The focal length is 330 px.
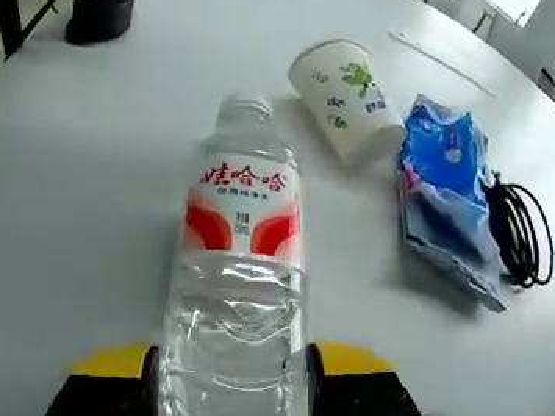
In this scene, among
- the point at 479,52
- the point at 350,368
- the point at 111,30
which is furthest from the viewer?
the point at 479,52

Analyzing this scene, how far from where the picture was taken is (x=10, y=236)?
130mm

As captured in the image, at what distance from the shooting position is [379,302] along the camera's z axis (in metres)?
0.188

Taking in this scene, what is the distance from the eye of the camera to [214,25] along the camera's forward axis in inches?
11.97

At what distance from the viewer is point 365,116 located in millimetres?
206

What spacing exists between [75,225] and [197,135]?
0.326 feet

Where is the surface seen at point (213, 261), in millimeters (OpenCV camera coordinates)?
(-21, 18, 108)

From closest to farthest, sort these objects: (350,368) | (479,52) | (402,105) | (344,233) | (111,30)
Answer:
(350,368), (344,233), (111,30), (402,105), (479,52)

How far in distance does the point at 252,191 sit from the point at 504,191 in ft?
0.944

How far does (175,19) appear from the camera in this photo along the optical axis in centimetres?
29.1

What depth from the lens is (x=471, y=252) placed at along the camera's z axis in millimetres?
223

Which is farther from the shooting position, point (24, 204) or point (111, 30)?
point (111, 30)

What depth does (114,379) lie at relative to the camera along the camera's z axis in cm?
7.6

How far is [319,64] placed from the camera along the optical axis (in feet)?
0.720

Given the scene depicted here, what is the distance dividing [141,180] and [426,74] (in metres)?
0.438

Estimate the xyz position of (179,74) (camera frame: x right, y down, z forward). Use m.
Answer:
(-0.076, -0.107, 0.239)

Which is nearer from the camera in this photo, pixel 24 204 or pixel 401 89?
pixel 24 204

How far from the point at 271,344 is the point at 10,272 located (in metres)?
0.131

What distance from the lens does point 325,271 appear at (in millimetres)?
187

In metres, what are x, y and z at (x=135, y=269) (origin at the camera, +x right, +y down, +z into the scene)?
(-0.069, 0.031, 0.149)

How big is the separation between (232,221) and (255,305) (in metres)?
0.031

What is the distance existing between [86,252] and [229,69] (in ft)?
0.633

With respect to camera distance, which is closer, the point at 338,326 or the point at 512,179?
the point at 338,326
